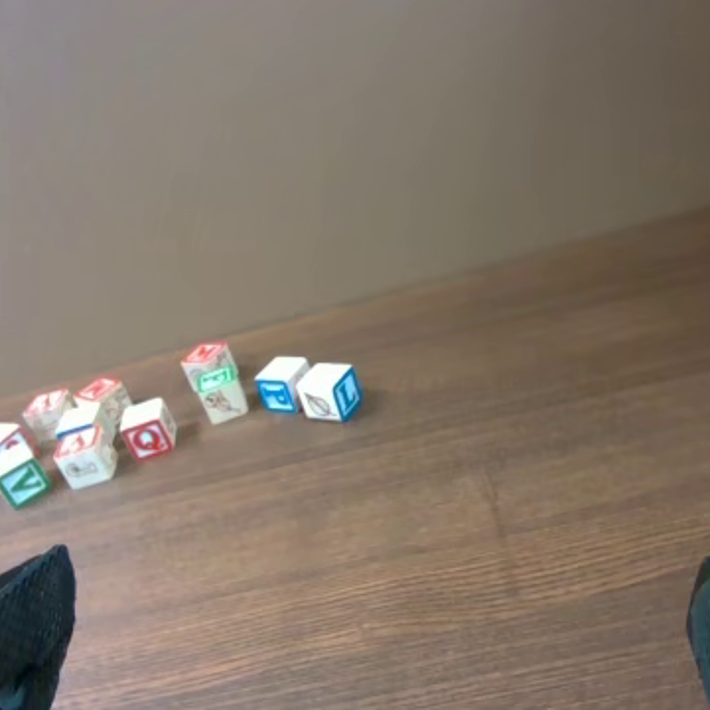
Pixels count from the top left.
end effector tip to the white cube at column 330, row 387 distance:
0.345 meters
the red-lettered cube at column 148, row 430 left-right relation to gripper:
Left
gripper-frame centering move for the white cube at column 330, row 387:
0.038 meters to the left, 0.132 meters down
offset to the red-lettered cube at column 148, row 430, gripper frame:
0.171 meters to the left, 0.172 meters down, 0.324 meters forward
